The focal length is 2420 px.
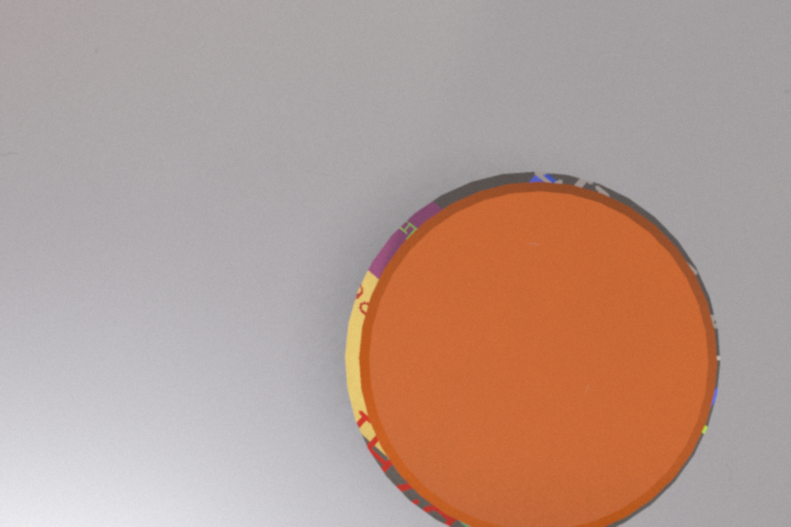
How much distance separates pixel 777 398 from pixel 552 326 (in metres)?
0.145

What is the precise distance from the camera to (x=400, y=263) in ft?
1.539

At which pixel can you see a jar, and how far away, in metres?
(532, 355), 0.469 metres

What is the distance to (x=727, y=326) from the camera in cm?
59.7

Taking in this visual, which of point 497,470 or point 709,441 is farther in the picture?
point 709,441

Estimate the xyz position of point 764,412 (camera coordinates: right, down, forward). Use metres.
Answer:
(0.091, 0.037, 0.597)

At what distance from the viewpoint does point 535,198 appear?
1.539ft

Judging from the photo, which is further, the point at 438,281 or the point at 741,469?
the point at 741,469

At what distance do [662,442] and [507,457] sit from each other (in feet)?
0.099

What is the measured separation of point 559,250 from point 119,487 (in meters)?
0.172

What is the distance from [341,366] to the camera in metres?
0.597

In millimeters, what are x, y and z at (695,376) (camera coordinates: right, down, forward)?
(58, 22, 468)

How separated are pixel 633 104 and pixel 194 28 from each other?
0.110m

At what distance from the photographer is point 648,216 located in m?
0.488

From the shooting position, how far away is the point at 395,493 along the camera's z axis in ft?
1.957

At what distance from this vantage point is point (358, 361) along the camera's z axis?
0.486m

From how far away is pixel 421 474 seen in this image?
468 mm
